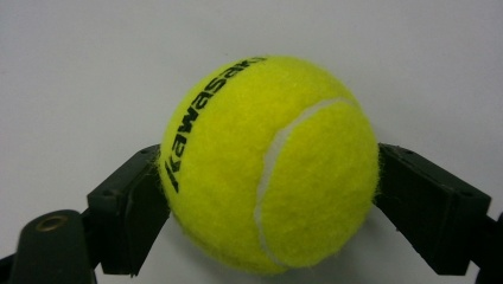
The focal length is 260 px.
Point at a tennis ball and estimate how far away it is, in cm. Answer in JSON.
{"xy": [269, 172], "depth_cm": 4.8}
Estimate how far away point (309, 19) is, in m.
0.147
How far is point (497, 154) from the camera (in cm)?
11.8
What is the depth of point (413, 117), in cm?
12.5
